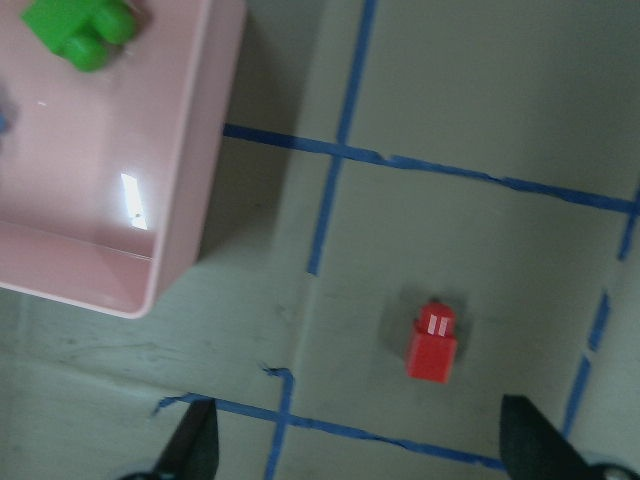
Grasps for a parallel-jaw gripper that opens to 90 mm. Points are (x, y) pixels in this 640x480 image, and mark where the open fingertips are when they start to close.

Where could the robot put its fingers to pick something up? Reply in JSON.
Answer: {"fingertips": [[397, 329], [462, 342]]}

